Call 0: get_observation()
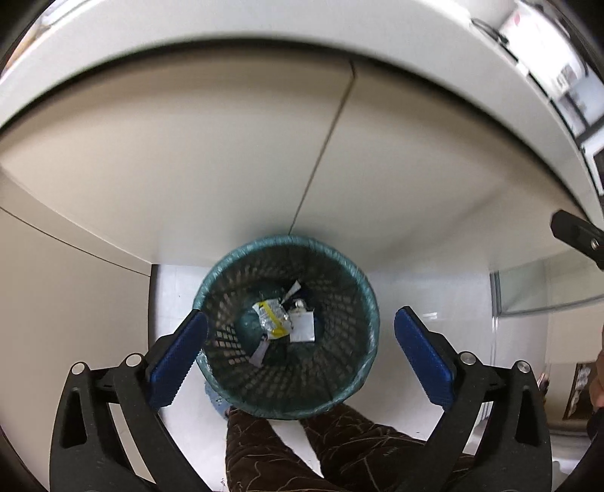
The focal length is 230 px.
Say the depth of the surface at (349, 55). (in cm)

about 9.3 centimetres

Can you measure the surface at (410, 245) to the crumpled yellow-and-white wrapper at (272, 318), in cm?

about 34.0 centimetres

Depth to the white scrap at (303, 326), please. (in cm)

about 52.3 centimetres

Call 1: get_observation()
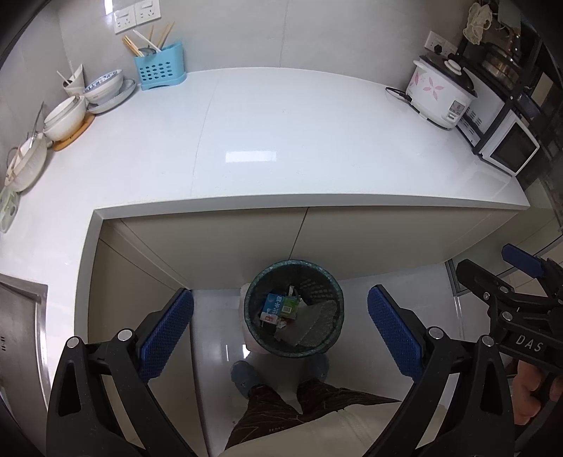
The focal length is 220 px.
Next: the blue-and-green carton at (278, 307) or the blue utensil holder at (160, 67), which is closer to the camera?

the blue utensil holder

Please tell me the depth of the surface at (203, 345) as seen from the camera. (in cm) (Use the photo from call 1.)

about 88.9 centimetres

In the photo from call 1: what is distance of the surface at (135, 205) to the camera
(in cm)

about 31.2 centimetres

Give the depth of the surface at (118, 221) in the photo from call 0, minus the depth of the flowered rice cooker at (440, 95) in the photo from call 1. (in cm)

-13.4 centimetres

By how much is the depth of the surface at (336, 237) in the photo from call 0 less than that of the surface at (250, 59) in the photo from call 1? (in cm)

15.2 centimetres

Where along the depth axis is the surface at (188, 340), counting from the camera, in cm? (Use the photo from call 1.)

about 82.9 centimetres

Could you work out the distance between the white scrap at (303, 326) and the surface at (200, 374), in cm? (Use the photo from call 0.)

about 45.2 centimetres

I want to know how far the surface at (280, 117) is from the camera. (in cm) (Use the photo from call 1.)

about 43.6 centimetres

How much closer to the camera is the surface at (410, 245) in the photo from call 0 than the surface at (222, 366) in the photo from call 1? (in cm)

43.5 centimetres

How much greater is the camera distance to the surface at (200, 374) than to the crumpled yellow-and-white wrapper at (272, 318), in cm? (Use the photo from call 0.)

about 13.8 centimetres

